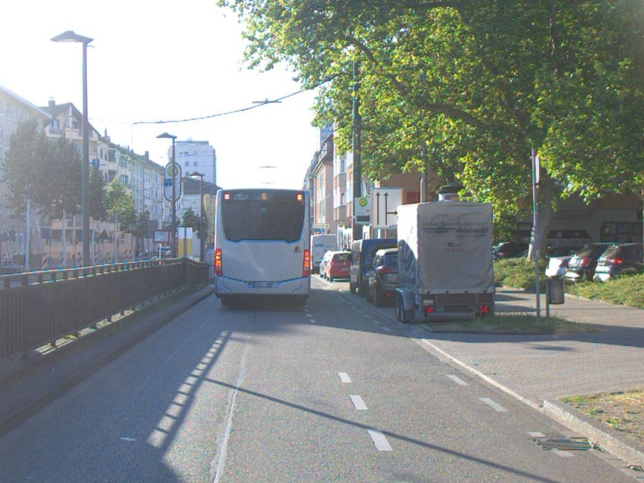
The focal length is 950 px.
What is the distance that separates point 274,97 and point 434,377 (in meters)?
39.0

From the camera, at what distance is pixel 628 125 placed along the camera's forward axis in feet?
83.6

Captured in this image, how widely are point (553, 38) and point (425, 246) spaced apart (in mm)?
18594

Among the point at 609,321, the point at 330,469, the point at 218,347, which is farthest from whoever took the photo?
the point at 609,321

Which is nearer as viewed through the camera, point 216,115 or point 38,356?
point 38,356

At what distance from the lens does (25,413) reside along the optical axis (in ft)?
27.3

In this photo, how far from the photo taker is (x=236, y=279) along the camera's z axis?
24.4m

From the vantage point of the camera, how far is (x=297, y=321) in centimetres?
2120

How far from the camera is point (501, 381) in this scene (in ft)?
38.0

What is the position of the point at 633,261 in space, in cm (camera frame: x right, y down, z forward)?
(947, 58, 2962)

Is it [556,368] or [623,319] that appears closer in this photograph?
[556,368]

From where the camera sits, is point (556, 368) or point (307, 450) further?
point (556, 368)

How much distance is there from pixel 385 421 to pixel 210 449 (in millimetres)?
2012

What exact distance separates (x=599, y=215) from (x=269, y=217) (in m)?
45.5

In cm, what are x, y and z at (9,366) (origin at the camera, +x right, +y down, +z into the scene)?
(-328, 125, 986)

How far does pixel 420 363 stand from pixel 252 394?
13.1 ft

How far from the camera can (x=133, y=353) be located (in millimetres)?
14073

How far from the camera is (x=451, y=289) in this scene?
20229 mm

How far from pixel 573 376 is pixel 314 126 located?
43.8 m

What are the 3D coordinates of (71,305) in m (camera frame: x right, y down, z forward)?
(-3.46, 0.84, 12.99)

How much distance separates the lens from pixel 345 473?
6.69m

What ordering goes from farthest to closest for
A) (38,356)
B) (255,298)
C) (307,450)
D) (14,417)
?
(255,298), (38,356), (14,417), (307,450)

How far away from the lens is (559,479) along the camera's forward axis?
6632 mm
